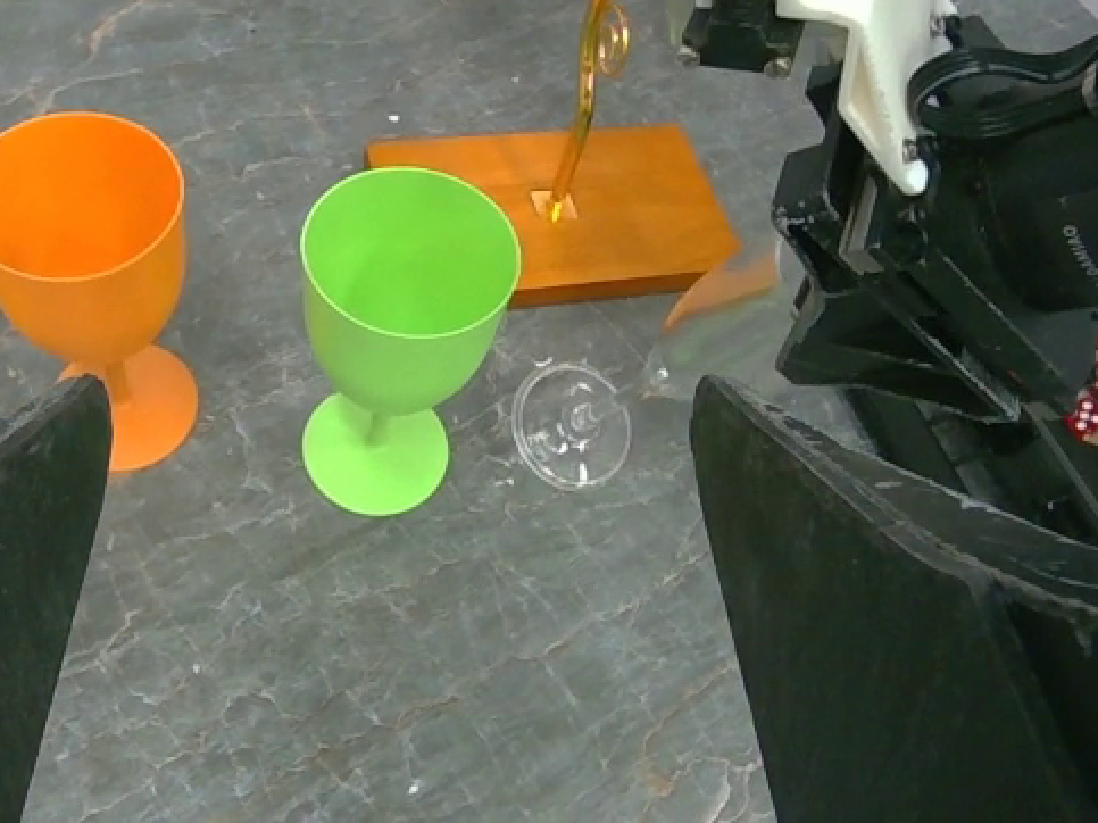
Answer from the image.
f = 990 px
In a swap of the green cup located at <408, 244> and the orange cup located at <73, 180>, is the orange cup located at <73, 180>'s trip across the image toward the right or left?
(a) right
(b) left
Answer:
a
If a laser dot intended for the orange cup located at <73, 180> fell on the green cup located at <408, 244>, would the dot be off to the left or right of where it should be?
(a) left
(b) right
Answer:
b
